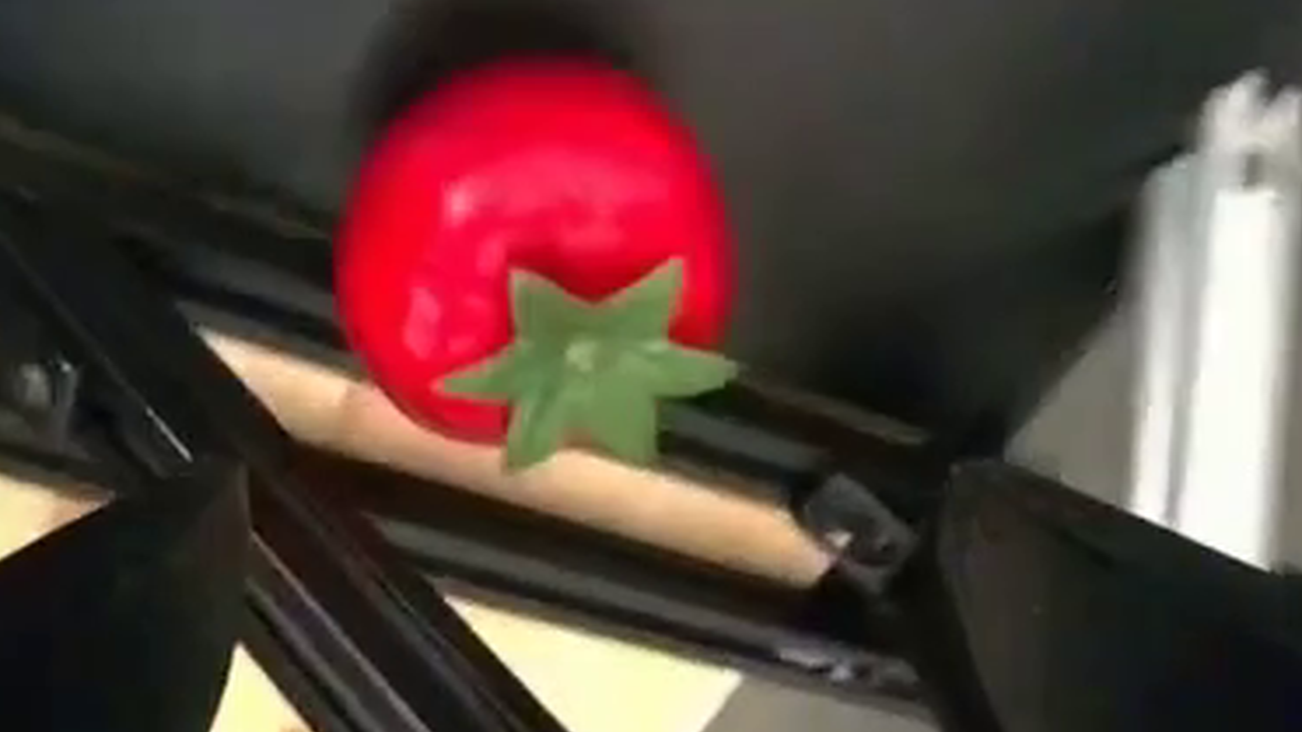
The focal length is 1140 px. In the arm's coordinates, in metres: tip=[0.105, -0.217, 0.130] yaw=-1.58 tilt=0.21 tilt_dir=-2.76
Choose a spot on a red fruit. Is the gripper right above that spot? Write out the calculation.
Red fruit: pixel (537, 243)
Going straight down, the gripper lands at: (528, 159)
Error right in the image ~ 0.001 m
Error up in the image ~ -0.013 m
Image right, in the arm's axes = (cos(yaw), sin(yaw)) = (cos(-1.58), sin(-1.58)) = (-0.009, -1.000)
Image up, in the arm's axes = (-sin(yaw), cos(yaw)) = (1.000, -0.009)
Move = error right * image right + error up * image up = 0.001 * (-0.009, -1.000) + (-0.013) * (1.000, -0.009) = (-0.013, -0.001) m
Target = tip + move = (0.105, -0.217) + (-0.013, -0.001) = (0.092, -0.218) m
Length of the move = sqrt((-0.013)**2 + (-0.001)**2) = 0.013 m
Lined up (within 0.02 m)? 0.013 < 0.02, so yes
